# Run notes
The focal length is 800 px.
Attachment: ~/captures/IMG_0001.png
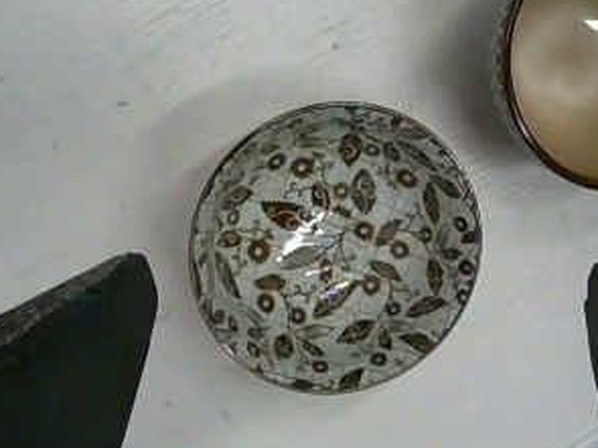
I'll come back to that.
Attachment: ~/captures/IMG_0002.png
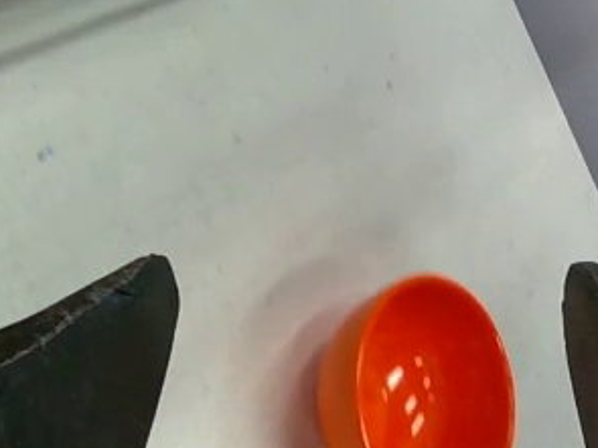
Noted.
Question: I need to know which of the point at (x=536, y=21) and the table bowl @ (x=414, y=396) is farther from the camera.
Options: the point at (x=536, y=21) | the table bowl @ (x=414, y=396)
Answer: the point at (x=536, y=21)

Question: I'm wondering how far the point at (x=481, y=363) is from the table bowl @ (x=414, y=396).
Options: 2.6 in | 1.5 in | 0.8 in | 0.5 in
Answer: 1.5 in

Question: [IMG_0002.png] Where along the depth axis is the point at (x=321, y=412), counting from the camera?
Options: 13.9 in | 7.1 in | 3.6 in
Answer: 13.9 in

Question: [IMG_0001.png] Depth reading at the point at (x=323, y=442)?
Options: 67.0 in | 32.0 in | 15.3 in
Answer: 15.3 in

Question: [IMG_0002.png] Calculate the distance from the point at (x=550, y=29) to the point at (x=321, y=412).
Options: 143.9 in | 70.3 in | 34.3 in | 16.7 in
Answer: 16.7 in

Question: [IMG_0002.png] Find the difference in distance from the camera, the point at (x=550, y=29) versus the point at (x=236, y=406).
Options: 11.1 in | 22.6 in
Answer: 11.1 in

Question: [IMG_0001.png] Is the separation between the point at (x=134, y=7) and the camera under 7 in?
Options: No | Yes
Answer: No

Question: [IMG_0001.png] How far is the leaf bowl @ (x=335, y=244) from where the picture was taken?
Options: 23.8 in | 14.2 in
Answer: 14.2 in

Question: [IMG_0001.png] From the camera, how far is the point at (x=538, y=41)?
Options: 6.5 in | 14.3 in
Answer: 14.3 in

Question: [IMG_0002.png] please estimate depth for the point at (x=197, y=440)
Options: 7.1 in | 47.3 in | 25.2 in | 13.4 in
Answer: 13.4 in

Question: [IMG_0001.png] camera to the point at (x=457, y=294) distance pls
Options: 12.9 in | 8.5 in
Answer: 12.9 in

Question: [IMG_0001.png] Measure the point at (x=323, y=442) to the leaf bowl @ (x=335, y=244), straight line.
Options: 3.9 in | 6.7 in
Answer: 3.9 in

